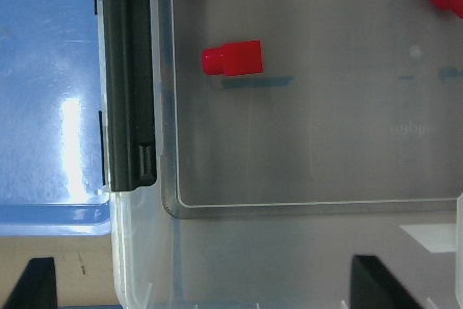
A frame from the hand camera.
- depth at the red block at (232, 59): 46.3 centimetres
- the red block at (232, 59) left or right of hand: Right
